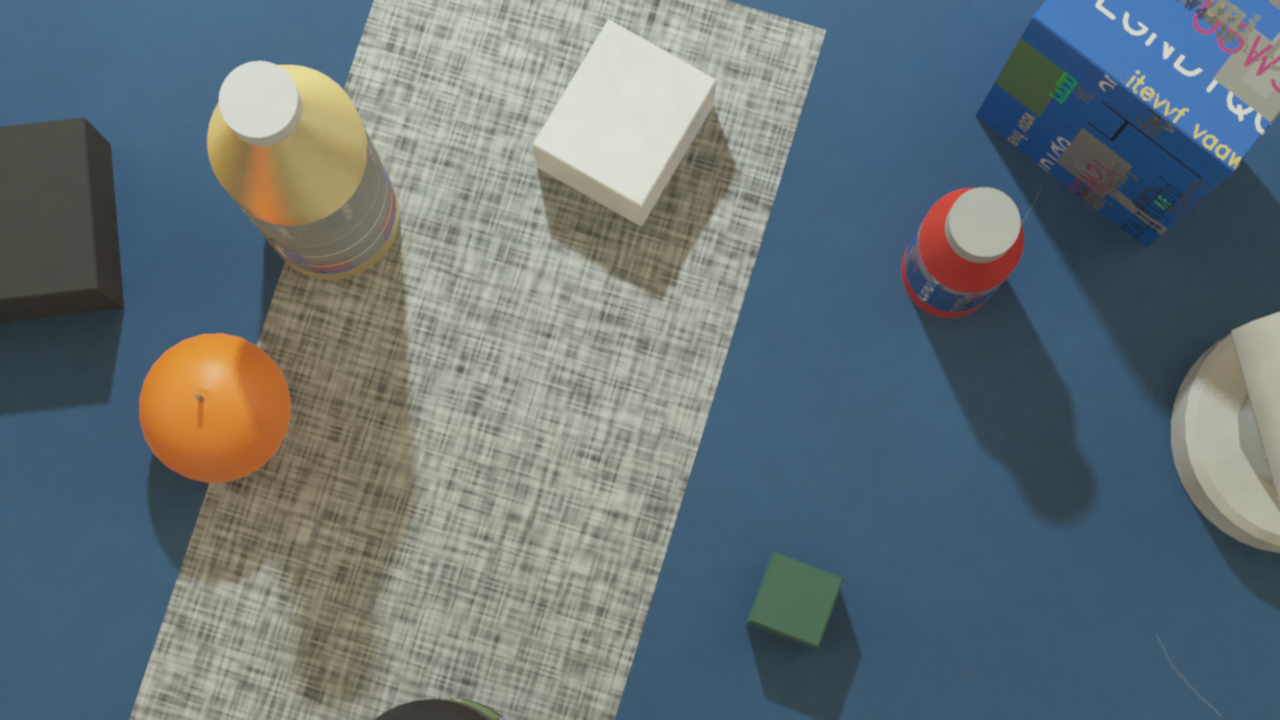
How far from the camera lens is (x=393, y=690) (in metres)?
0.99

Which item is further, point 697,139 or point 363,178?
point 697,139

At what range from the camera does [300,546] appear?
1002mm

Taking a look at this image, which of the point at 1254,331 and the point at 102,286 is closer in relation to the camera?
the point at 1254,331

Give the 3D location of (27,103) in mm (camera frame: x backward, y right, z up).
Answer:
(-1034, -292, 122)

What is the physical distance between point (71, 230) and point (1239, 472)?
535mm

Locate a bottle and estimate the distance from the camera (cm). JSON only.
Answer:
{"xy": [963, 251], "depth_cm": 91.5}

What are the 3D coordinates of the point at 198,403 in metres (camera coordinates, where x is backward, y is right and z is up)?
(-0.949, -0.193, -0.019)

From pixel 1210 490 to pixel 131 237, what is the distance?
0.51 metres

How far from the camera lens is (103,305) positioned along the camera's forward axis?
3.299 ft

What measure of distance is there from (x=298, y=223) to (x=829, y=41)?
11.32 inches

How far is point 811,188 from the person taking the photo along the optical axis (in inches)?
40.45

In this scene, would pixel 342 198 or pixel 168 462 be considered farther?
pixel 168 462

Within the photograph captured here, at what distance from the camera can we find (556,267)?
1.02 meters

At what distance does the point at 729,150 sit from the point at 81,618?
1.220 feet

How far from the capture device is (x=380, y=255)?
3.336 ft

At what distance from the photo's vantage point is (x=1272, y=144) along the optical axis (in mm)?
1030

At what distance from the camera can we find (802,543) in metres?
1.00
